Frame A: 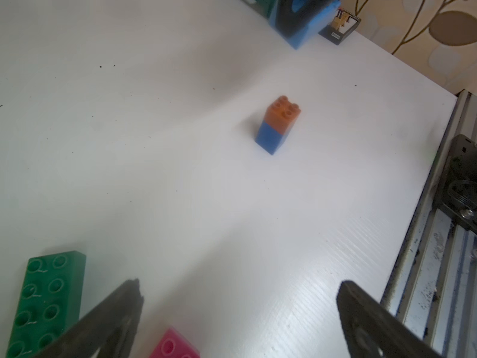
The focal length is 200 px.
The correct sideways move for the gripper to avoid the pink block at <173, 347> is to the right.
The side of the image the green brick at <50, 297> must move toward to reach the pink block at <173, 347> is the right.
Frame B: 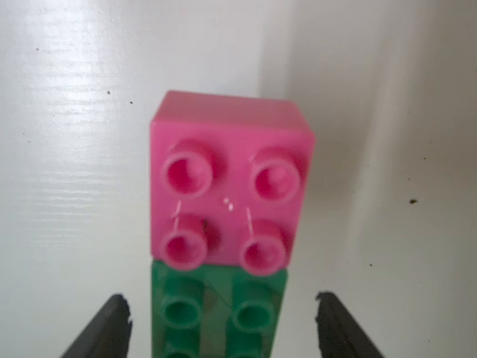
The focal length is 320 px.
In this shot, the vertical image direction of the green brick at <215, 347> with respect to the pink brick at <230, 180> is down.
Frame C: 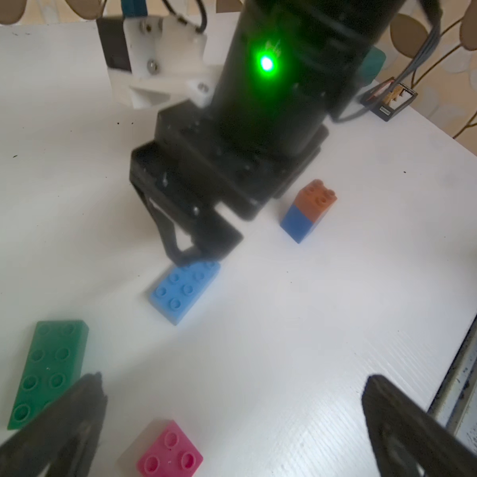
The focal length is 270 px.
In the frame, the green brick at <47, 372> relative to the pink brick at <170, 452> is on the left.
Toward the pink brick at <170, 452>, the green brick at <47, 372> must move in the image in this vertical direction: down.
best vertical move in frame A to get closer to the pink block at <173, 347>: down
